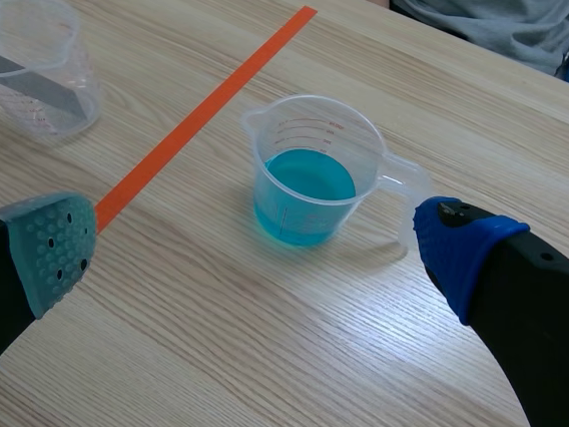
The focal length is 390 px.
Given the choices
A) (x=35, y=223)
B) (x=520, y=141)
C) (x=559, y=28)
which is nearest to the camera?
(x=35, y=223)

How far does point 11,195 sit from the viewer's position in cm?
31.8

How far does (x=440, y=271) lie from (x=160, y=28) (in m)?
0.442

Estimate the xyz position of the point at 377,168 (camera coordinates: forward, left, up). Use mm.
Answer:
(272, -65, 31)

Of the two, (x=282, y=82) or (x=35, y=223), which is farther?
(x=282, y=82)

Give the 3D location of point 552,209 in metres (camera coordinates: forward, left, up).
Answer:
(0.358, -0.251, 0.003)

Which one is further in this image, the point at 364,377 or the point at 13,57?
the point at 13,57

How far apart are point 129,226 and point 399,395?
0.236 metres

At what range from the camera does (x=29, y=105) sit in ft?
0.981

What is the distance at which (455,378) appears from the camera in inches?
10.91

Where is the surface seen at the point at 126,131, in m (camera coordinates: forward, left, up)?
(0.361, 0.145, 0.075)

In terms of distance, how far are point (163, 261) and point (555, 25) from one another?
759 millimetres

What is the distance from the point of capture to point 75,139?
351mm

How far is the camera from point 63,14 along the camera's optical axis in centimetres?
31.5

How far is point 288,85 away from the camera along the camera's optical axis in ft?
1.342

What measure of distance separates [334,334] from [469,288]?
8.12 inches

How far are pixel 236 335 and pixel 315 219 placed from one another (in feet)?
0.327

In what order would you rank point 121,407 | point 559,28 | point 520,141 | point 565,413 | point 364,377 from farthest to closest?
point 559,28, point 520,141, point 364,377, point 121,407, point 565,413

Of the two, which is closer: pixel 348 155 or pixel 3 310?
pixel 3 310

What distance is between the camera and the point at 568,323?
2.58 inches

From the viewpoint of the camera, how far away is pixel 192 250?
30.8cm

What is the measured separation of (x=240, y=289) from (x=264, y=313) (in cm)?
2.5

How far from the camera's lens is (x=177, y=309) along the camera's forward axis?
0.285 m
